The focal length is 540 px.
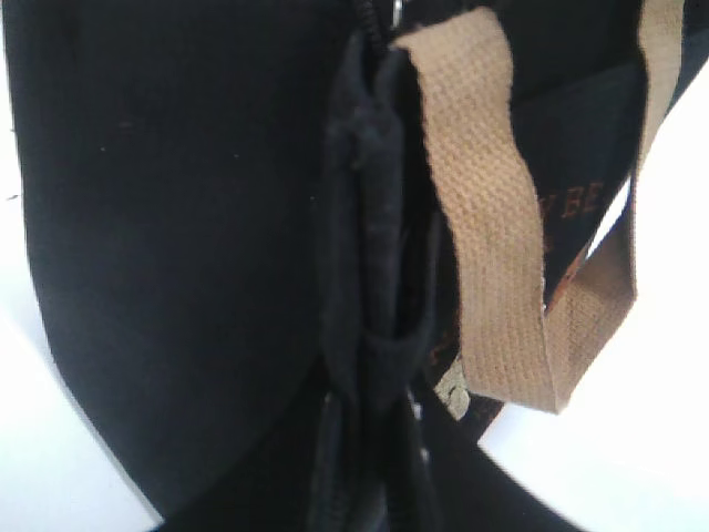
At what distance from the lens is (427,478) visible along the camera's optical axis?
7.3cm

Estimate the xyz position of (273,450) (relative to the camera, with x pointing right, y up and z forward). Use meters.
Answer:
(-0.012, -0.030, 0.081)

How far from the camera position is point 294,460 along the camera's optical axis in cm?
7.8

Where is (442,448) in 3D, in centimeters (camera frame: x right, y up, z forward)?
(1.3, -3.0, 8.1)

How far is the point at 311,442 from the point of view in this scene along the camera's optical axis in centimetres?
8.2

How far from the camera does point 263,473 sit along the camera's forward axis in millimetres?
74

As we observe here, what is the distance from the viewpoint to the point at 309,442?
0.082 m

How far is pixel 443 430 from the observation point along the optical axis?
0.282 ft

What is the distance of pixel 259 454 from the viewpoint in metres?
0.078

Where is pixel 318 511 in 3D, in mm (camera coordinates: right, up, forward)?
(-4, -32, 68)

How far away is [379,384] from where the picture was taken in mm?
96

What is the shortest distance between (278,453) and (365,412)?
0.023m

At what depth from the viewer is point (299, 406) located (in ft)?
0.306

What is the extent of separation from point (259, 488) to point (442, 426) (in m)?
0.031
